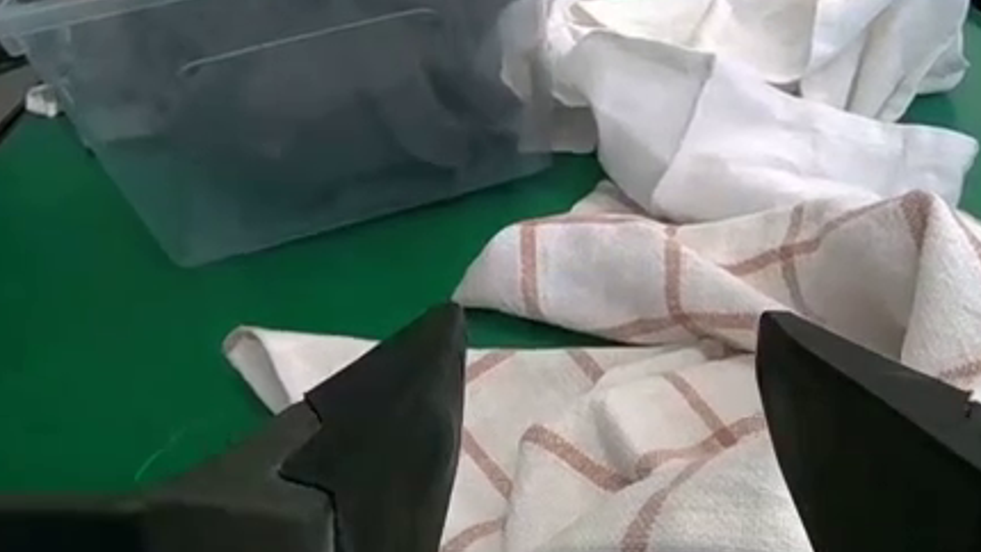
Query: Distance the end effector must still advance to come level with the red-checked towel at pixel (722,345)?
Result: I'd say 15 cm.
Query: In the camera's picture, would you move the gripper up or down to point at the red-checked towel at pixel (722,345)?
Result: Needs to go down.
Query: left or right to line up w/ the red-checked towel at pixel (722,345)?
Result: Hmm, right.
